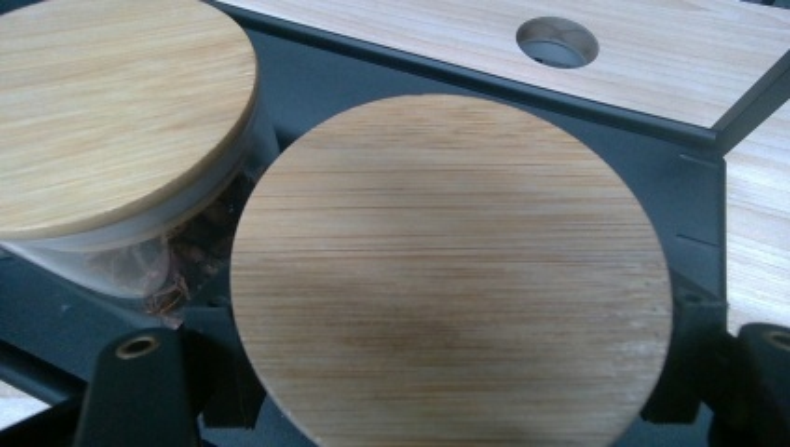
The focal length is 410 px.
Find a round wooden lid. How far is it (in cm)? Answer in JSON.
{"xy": [451, 284], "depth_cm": 5.5}
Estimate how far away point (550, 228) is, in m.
0.06
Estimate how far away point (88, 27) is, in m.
0.09
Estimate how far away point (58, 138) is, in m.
0.07
